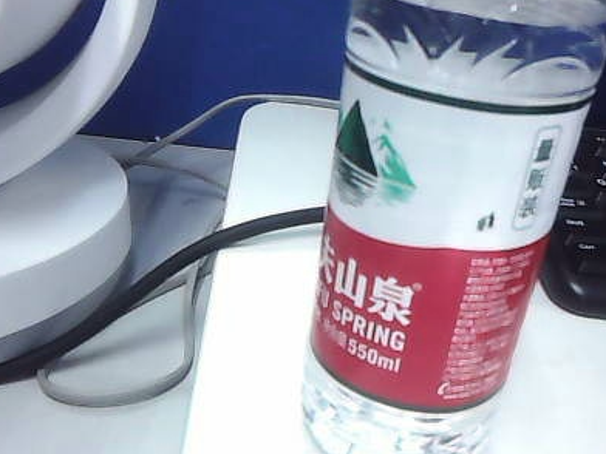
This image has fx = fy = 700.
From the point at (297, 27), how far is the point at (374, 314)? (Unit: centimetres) 34.2 centimetres
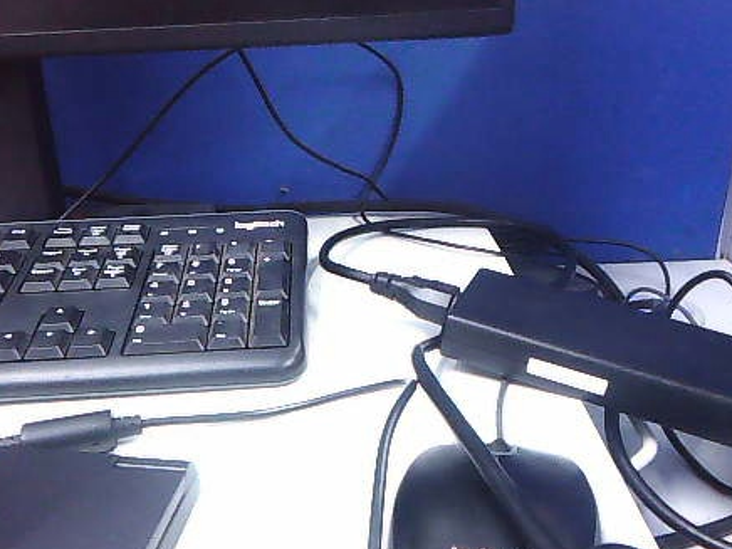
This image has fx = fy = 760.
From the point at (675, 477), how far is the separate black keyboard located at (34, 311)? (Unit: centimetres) 32.1 centimetres
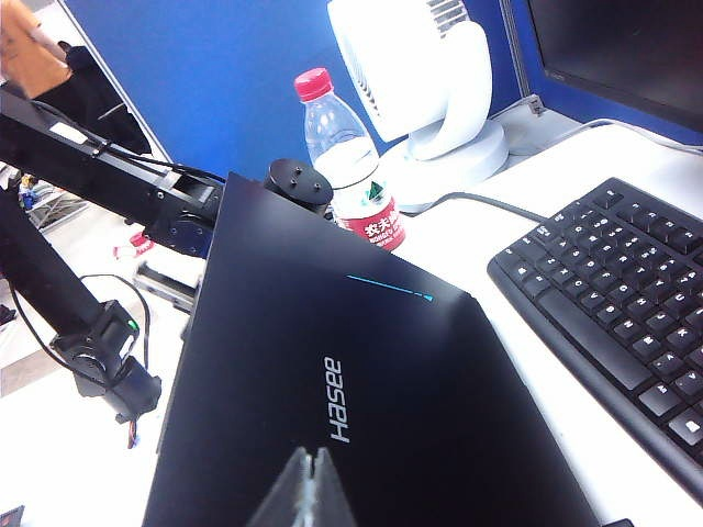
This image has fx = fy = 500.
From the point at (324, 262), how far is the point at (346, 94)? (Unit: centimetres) 51.3 centimetres
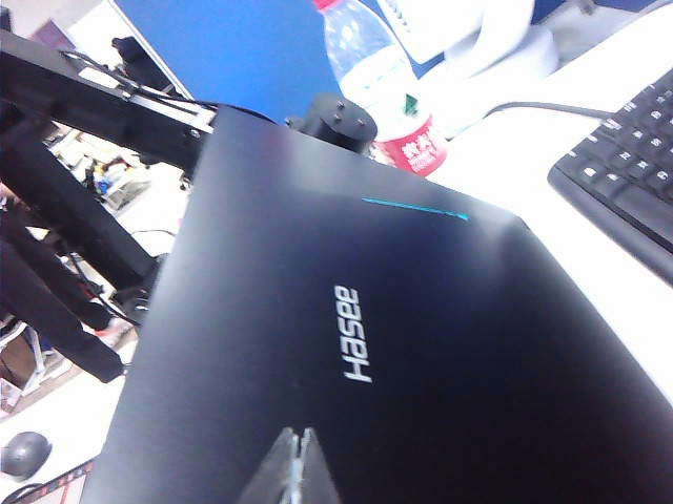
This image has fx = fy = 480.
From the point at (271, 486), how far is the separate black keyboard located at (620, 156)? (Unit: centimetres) 36.2 centimetres
